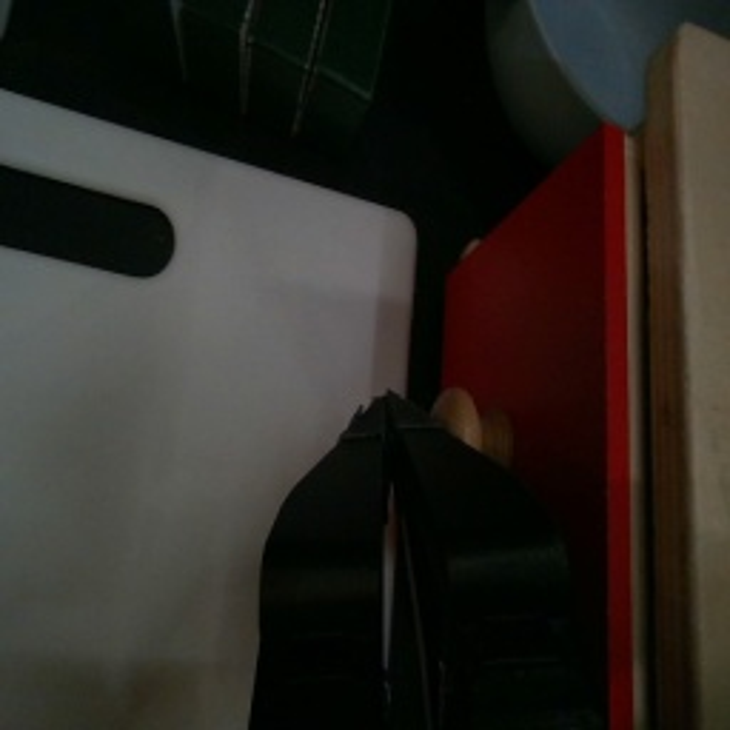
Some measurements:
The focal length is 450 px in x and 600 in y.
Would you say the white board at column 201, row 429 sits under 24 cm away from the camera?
Yep.

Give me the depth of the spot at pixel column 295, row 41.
About 15.2 cm.

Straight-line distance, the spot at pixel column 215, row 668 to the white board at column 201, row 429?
About 6.0 cm.

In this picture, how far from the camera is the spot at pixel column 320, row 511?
About 8.3 cm.

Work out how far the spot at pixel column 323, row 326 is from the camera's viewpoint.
About 17.7 cm.

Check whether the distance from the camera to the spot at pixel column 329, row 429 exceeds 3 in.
Yep.

